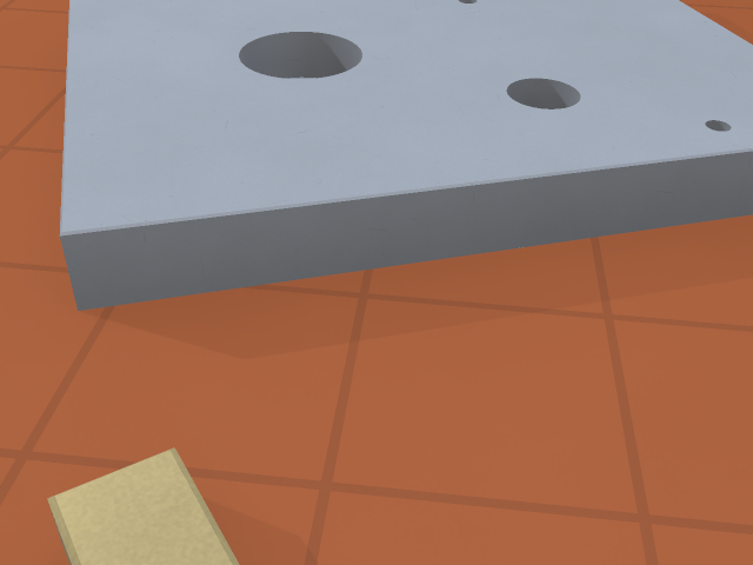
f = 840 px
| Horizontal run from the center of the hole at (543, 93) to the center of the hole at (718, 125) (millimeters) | 43 mm |
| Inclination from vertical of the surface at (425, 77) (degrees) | 90 deg |
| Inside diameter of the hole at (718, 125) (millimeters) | 6 mm |
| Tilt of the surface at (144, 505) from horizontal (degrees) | 0 deg |
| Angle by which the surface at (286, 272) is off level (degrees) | 90 deg |
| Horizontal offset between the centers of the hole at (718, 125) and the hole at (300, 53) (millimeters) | 112 mm |
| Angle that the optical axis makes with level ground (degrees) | 37 deg |
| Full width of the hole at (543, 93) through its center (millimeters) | 19 mm |
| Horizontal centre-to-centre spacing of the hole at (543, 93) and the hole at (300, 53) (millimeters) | 68 mm |
